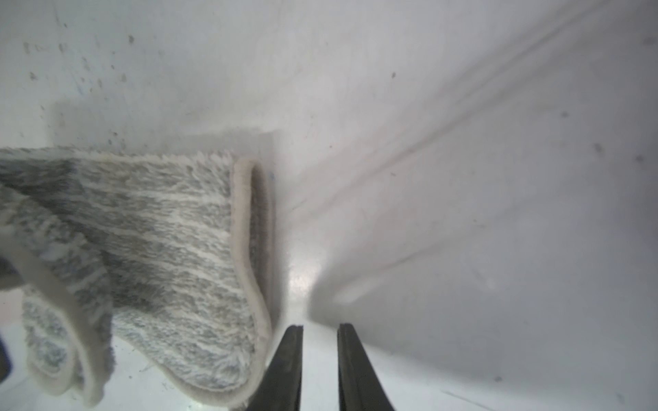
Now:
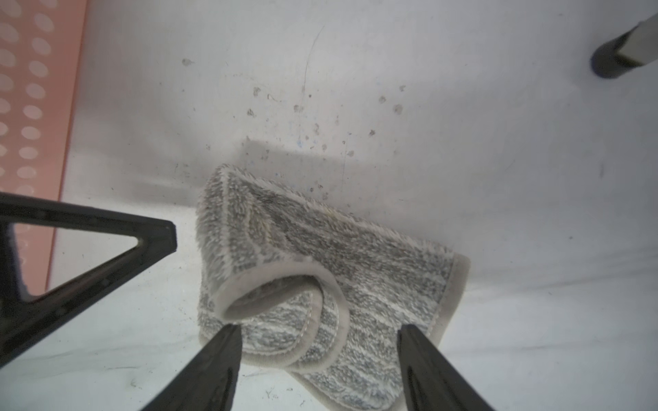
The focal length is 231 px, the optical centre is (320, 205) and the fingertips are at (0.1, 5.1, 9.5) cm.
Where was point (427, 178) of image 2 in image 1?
[202, 71]
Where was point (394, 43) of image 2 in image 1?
out of view
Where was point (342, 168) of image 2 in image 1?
[123, 101]
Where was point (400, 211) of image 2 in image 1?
[192, 130]
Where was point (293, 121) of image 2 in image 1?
[65, 65]
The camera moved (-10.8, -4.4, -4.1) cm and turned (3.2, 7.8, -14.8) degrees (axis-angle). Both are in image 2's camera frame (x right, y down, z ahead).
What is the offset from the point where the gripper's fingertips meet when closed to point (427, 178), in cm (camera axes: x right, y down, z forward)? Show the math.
Match in image 1: (202, 71)
Lens distortion: small
Without the rotation = (202, 71) rotated by (-3.2, -7.8, 14.8) degrees = (204, 49)
Parallax in x = 204 − 427 = -223 px
Pixels from centre = 204 − 320 = -116 px
Depth = (focal length × move right − pixels from centre × move ahead) / parallax = (231 × (-10.8) − (-116) × (-4.1)) / (-223) = (-2494.8 − 475.6) / (-223) = -2970.4 / (-223) = 13.3 cm
Right of the camera ≈ 6.2 cm
Down from the camera ≈ -1.4 cm
Offset = (right, down, depth) − fingertips = (6.2, -1.4, 13.3) − (0.1, 5.1, 9.5) = (6.1, -6.5, 3.8) cm
If I closed now, would that point be between the fingertips? no
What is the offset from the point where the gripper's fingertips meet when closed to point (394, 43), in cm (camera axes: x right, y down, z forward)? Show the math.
Match in image 1: out of view, so can't triangulate
Estimated depth ≈ 12.9 cm
Right of the camera ≈ 4.1 cm
Down from the camera ≈ -8.5 cm
Offset = (right, down, depth) − fingertips = (4.1, -8.5, 12.9) − (0.1, 5.1, 9.5) = (4.0, -13.6, 3.4) cm
If I closed now, would that point be between the fingertips? no
